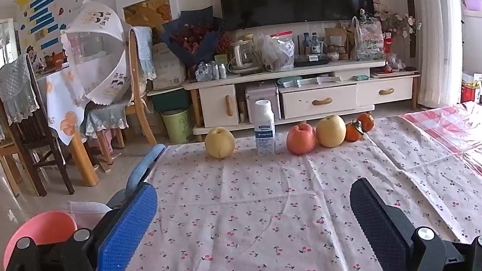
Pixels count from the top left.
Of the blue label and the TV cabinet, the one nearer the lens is the blue label.
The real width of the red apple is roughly 8.0 cm.
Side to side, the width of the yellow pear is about 7.8 cm.
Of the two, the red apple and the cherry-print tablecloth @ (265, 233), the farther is the red apple.
